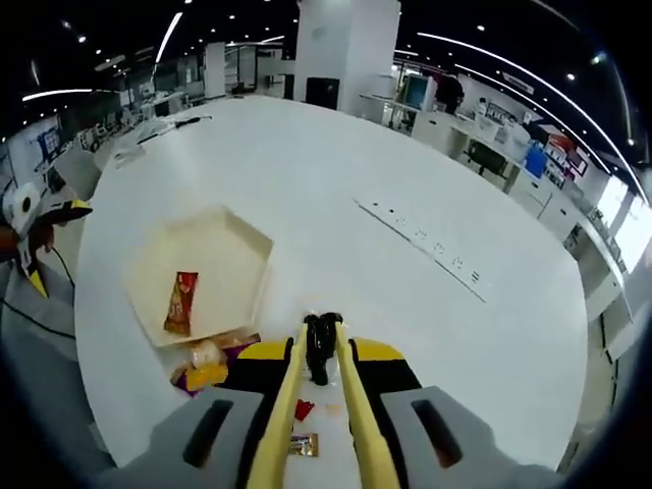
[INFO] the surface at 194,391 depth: 0.143 m.
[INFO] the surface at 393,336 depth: 0.230 m.
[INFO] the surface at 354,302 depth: 0.260 m.
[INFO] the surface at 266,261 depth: 0.266 m.
